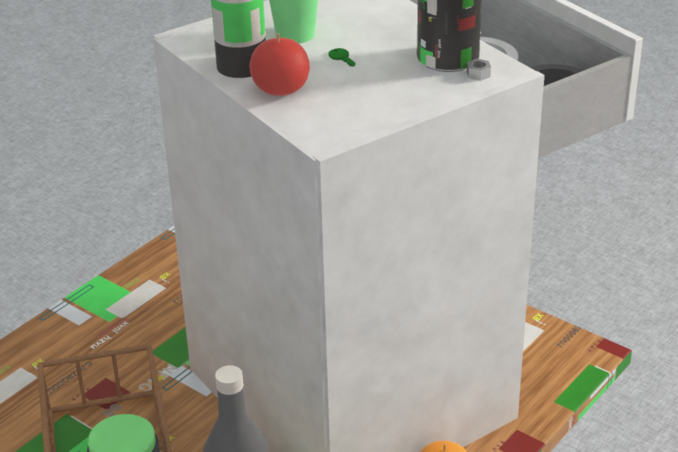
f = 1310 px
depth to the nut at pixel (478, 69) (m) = 1.50
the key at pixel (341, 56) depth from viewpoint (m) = 1.56
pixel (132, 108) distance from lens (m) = 4.29
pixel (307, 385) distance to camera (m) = 1.59
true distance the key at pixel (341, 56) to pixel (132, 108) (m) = 2.82
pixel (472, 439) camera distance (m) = 1.78
